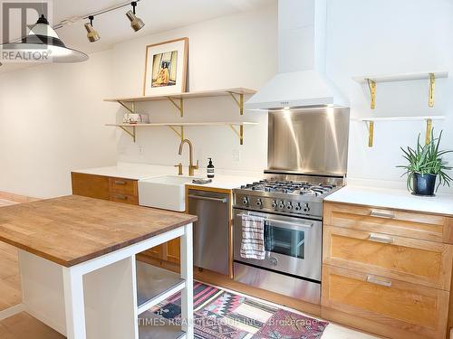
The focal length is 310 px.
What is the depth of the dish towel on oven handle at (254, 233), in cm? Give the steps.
Endpoints: (253, 215), (252, 259)
True size ≈ 36.3 cm
Apparent size = √((253 − 252)² + (259 − 215)²) = 44 px
Distance = focal length × true size ÷ apparent size = 310 × 36.3 ÷ 44 = 255.8 cm
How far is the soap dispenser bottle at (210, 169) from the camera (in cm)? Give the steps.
Endpoints: (209, 157), (210, 178)
True size ≈ 22.8 cm
Apparent size = √((210 − 209)² + (178 − 157)²) = 21 px
Distance = focal length × true size ÷ apparent size = 310 × 22.8 ÷ 21 = 336.6 cm
